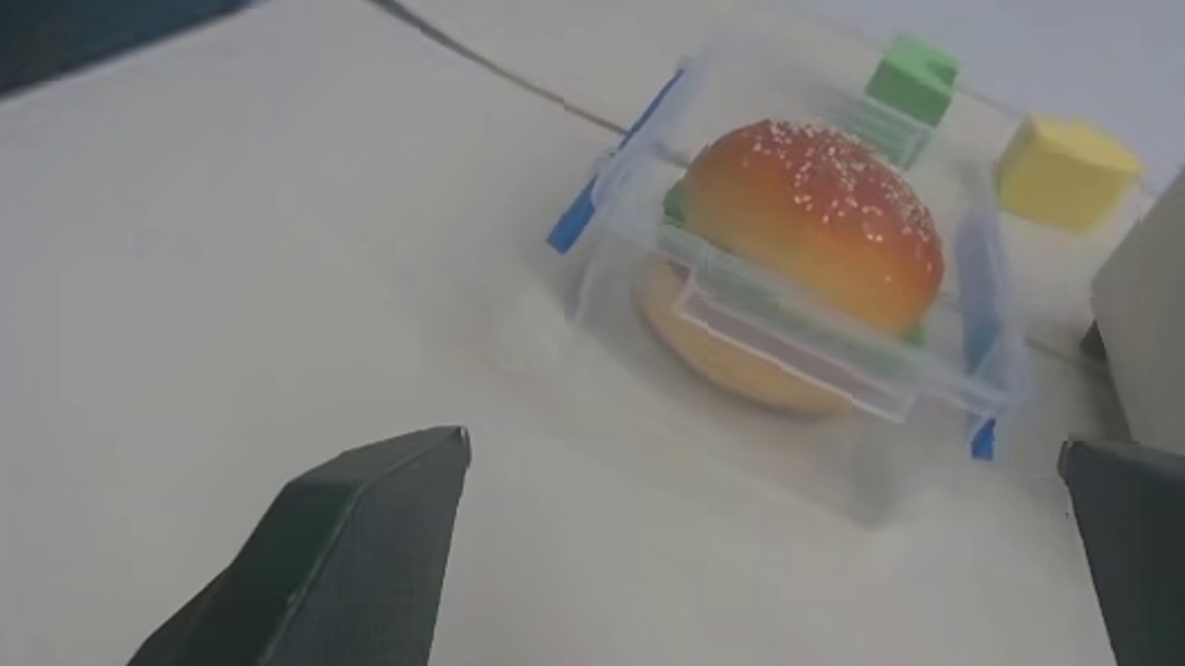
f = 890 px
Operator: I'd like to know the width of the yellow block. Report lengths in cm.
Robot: Around 7.4 cm.
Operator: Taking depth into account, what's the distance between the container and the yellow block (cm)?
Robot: Around 30.5 cm.
